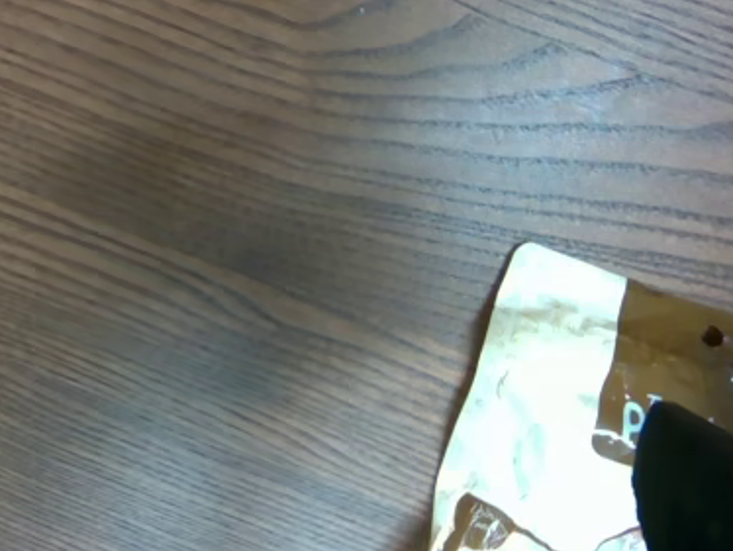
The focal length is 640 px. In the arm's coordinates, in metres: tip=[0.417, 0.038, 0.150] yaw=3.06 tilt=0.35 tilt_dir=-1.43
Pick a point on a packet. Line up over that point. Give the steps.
Packet: pixel (602, 348)
Spot straight below the gripper: (319, 254)
Gap right in the picture: about 0.110 m
Gap up in the picture: about -0.034 m
Picture right, in the arm's axes = (cos(yaw), sin(yaw)) = (cos(3.06), sin(3.06)) = (-0.997, 0.082)
Picture up, in the arm's axes = (-sin(yaw), cos(yaw)) = (-0.082, -0.997)
Move = gap right * picture right + gap up * picture up = 0.110 * (-0.997, 0.082) + (-0.034) * (-0.082, -0.997) = (-0.107, 0.043) m
Goal = tip + move = (0.417, 0.038) + (-0.107, 0.043) = (0.310, 0.081) m
Length of the move = sqrt((-0.107)^2 + 0.043^2) = 0.115 m
Lined up before moving (within 0.02 m)? 0.115 >= 0.02, so no
